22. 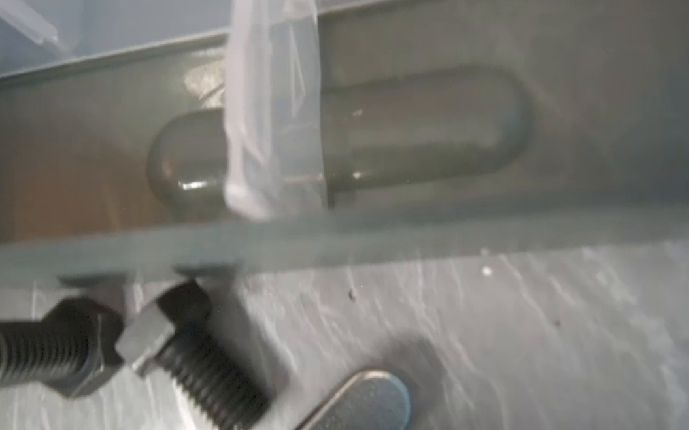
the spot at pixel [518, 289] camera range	10cm
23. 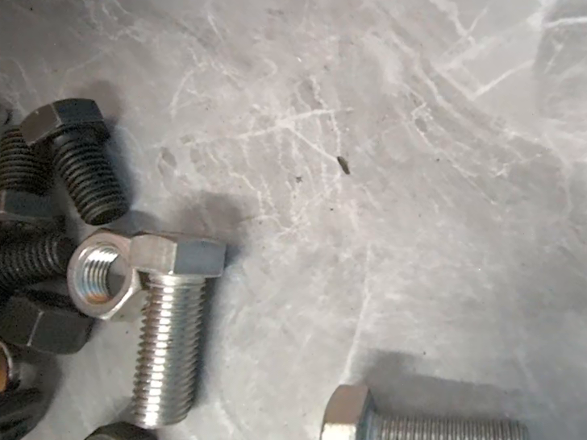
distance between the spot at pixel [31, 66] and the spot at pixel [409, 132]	14cm
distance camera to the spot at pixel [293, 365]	16cm
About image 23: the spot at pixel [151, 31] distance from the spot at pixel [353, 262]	10cm
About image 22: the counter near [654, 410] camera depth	9cm
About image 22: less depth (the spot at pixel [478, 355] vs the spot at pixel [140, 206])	the spot at pixel [478, 355]
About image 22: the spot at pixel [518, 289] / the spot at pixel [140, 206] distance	10cm
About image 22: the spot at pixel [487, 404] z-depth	10cm
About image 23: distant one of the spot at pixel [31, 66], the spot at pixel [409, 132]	the spot at pixel [31, 66]
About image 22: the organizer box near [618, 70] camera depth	10cm
